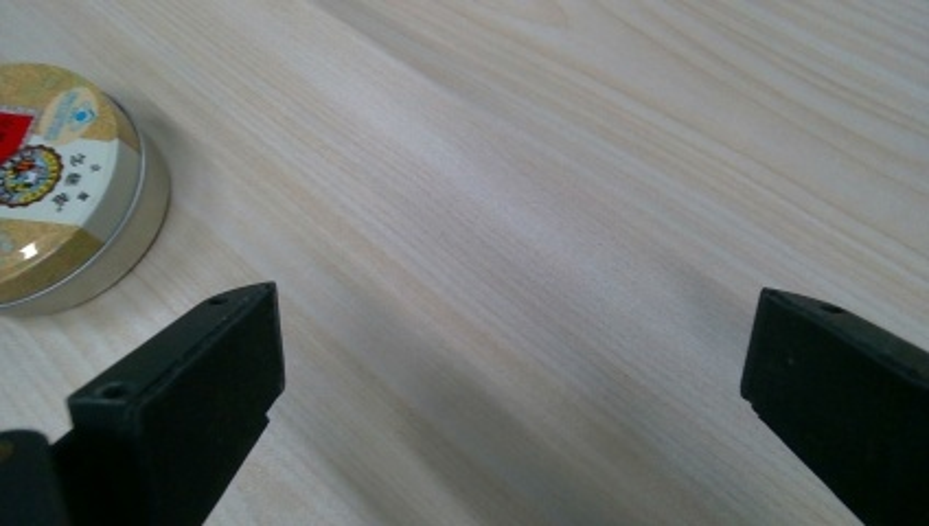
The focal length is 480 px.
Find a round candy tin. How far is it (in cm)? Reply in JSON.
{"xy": [86, 185], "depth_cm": 12.2}
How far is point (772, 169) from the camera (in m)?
0.147
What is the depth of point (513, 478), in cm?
11.9
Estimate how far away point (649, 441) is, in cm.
12.1
